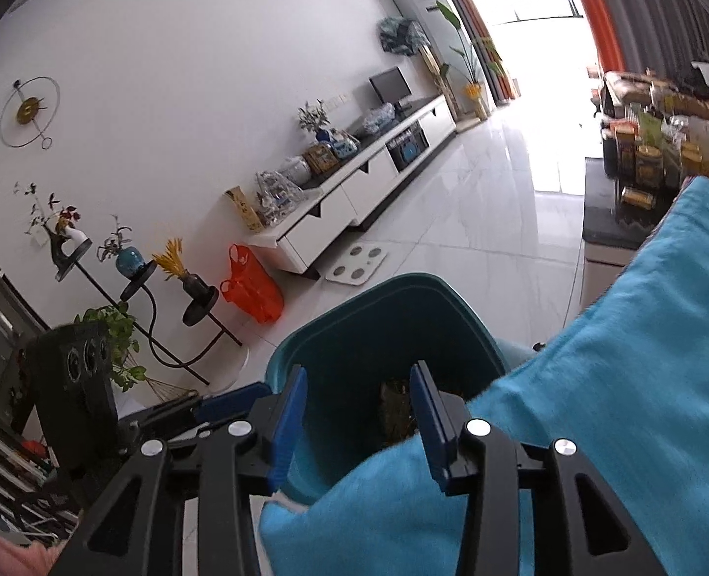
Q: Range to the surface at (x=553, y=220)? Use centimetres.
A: The camera is 116.8 cm from the surface at (x=553, y=220).
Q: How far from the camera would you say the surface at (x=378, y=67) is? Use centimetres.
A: It's roughly 203.9 cm from the lens.
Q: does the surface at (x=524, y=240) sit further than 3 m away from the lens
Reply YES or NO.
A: NO.
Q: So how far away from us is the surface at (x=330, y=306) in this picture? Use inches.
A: 55.7 in from the camera.
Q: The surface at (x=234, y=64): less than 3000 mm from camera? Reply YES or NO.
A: YES.
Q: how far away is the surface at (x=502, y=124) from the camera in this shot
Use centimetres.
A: Estimated at 220.2 cm.
